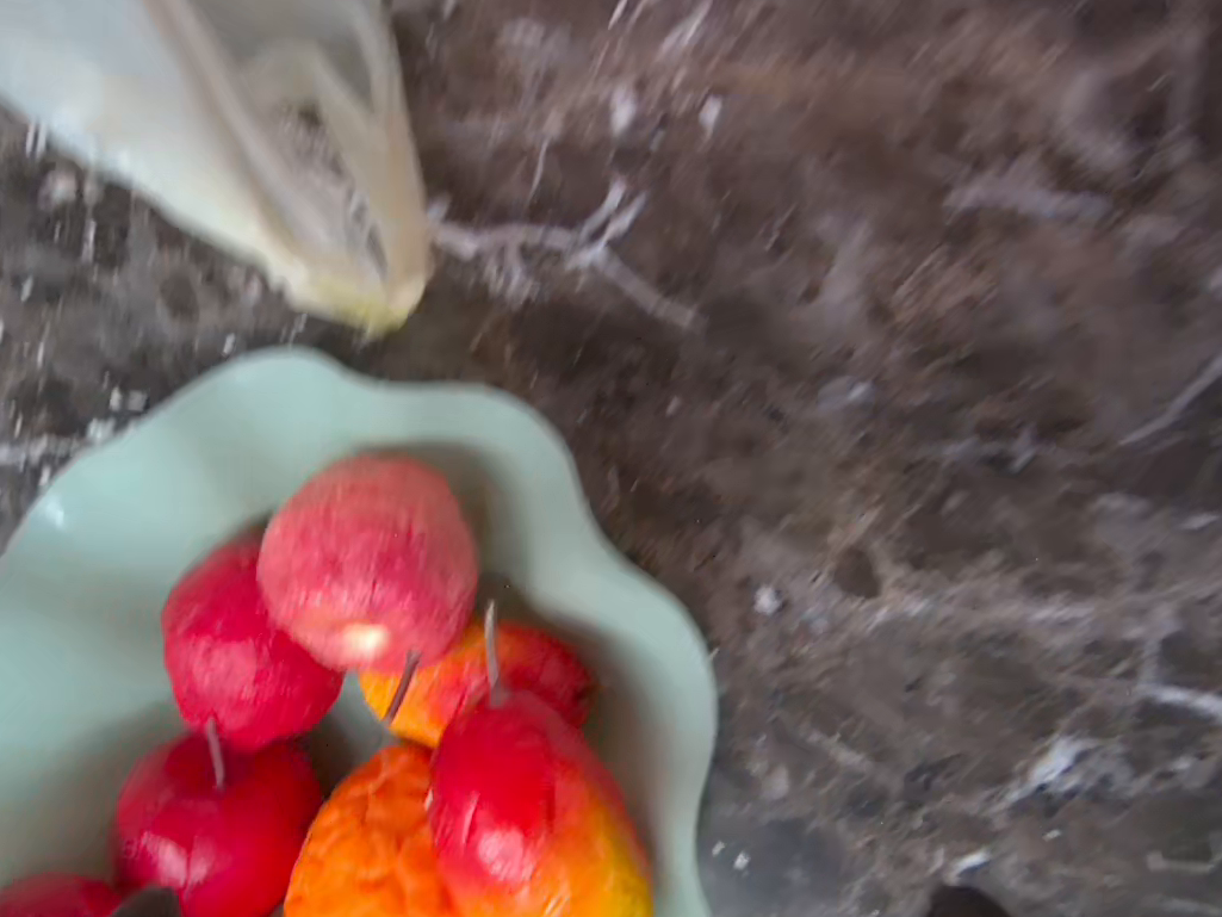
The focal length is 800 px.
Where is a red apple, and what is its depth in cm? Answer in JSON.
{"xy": [365, 553], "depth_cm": 20.6}
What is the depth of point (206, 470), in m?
0.245
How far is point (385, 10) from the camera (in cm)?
30.1
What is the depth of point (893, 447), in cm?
26.3
